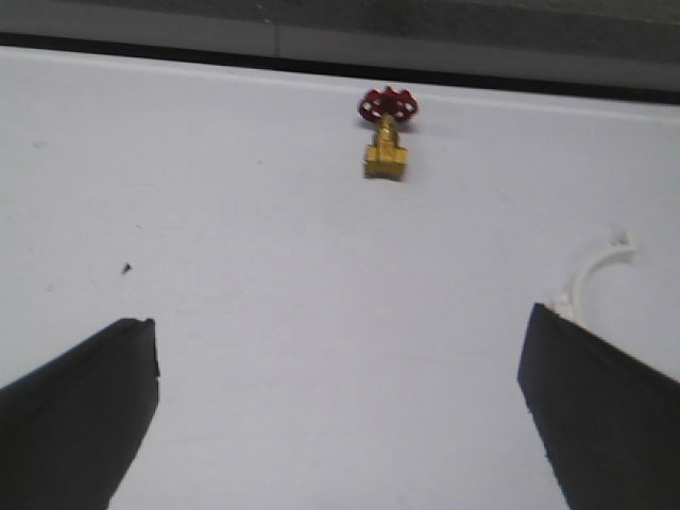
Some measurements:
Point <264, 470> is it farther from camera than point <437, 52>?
no
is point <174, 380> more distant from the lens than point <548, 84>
no
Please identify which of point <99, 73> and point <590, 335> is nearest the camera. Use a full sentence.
Looking at point <99, 73> and point <590, 335>, what sits nearer the lens is point <590, 335>.
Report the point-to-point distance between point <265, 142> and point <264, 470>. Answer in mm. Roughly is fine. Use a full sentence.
The actual distance between point <265, 142> and point <264, 470> is close to 263 mm.
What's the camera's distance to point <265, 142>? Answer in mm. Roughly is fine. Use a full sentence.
The depth of point <265, 142> is 457 mm.
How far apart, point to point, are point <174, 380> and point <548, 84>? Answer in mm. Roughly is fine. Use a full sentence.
The distance of point <174, 380> from point <548, 84> is about 431 mm.
